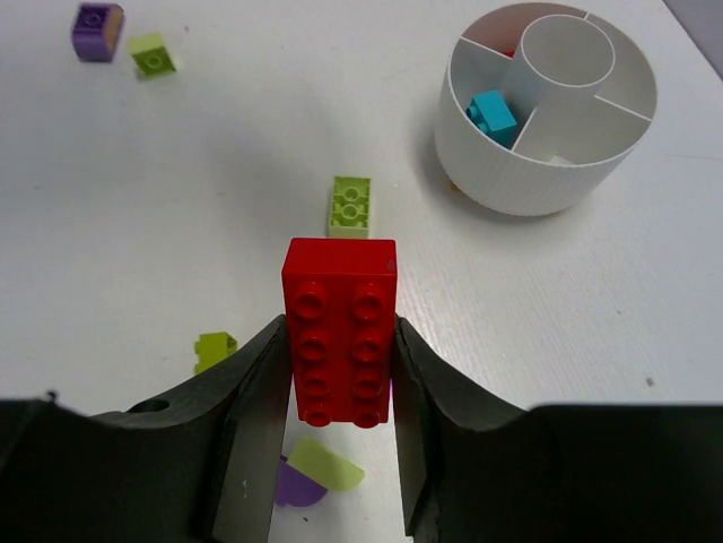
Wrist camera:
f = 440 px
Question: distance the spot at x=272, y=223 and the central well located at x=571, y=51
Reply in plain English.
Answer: Straight-line distance, the spot at x=272, y=223 to the central well located at x=571, y=51: 25.8 cm.

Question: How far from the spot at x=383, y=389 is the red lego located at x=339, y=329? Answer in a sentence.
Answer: The actual distance between the red lego located at x=339, y=329 and the spot at x=383, y=389 is close to 2.8 cm.

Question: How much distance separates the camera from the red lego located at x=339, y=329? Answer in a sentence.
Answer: The distance from the camera to the red lego located at x=339, y=329 is 12.8 cm.

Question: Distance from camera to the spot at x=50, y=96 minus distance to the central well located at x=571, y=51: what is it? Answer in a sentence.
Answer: The extra depth of the spot at x=50, y=96 over the central well located at x=571, y=51 is 10.9 cm.

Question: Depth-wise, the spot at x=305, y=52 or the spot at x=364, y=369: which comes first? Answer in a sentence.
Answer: Of the spot at x=364, y=369 and the spot at x=305, y=52, the one nearer the lens is the spot at x=364, y=369.

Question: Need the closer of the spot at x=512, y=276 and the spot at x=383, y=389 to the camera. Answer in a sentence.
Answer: Measured from the camera, the closer of the spot at x=512, y=276 and the spot at x=383, y=389 is the spot at x=383, y=389.

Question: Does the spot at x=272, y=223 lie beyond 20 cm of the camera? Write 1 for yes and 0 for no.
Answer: 1

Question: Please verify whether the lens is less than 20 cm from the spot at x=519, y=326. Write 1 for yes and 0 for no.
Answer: 0

